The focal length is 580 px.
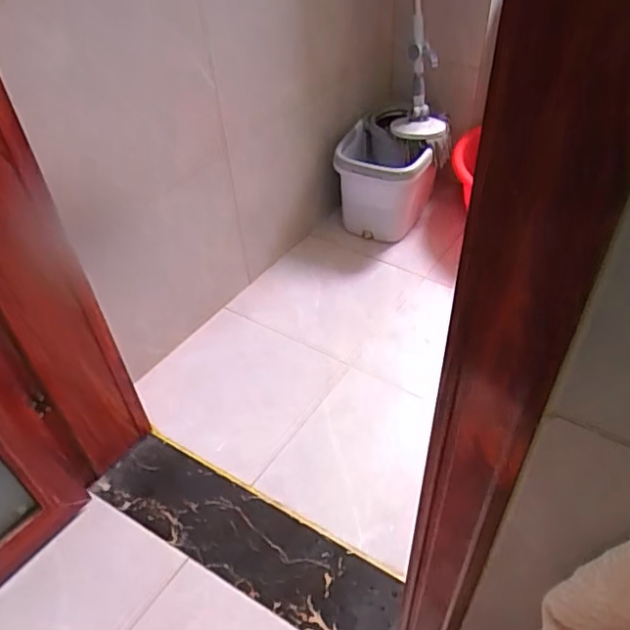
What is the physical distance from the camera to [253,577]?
99.2cm

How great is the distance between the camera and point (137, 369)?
1370 millimetres

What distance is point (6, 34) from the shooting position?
1.19 meters

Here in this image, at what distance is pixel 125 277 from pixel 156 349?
180mm

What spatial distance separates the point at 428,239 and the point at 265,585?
3.429 feet

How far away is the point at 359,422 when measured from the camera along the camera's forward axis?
1238 mm

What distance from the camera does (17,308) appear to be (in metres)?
0.90

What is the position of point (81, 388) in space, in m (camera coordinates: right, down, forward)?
(-0.411, 0.133, 1.053)

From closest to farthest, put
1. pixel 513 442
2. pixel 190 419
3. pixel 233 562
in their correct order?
pixel 513 442 < pixel 233 562 < pixel 190 419

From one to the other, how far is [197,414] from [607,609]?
102.9cm

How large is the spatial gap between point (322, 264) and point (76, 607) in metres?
0.97

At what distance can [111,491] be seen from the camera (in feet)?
3.69

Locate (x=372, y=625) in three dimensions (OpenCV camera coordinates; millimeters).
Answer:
(96, 518, 931)

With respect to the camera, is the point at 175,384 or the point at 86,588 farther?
the point at 175,384

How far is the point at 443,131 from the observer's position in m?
1.48

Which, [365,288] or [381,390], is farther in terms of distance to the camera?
[365,288]

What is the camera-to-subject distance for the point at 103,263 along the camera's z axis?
135.1 centimetres

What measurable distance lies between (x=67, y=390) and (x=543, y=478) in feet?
2.93

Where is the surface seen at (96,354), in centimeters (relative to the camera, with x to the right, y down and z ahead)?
(-38.3, 7.1, 104.8)

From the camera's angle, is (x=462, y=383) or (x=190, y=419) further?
(x=190, y=419)

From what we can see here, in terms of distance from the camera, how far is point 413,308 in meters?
1.44

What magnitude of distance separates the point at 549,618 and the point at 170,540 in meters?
0.82

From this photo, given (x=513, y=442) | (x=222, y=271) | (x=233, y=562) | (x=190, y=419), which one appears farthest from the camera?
(x=222, y=271)
